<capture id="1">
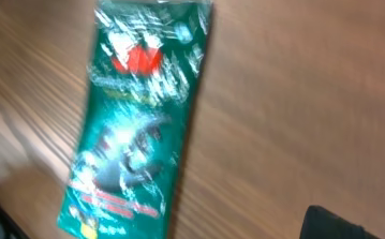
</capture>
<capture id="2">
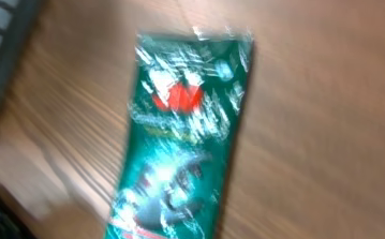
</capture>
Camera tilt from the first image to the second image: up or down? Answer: up
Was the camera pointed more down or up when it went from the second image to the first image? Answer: down
